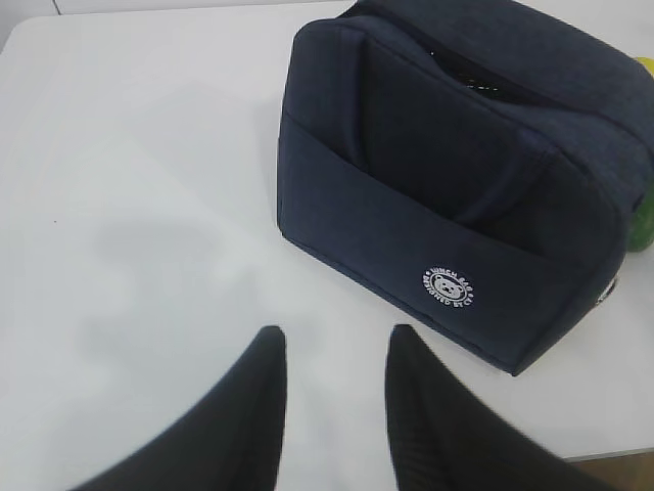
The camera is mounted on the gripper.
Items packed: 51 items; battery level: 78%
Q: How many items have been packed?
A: 51 items have been packed.
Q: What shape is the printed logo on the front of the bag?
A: The logo is round.
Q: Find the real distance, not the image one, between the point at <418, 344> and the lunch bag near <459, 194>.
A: 94 mm
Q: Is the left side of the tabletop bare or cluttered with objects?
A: The left side of the tabletop is bare.
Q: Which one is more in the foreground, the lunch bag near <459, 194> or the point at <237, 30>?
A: the lunch bag near <459, 194>
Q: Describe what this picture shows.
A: A dark navy fabric lunch bag with a white bear logo sits on a white table, with part of a green and yellow object behind it at the right and two dark gripper fingers at the bottom.
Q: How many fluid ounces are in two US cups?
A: There are 16 US fluid ounces in two US cups.
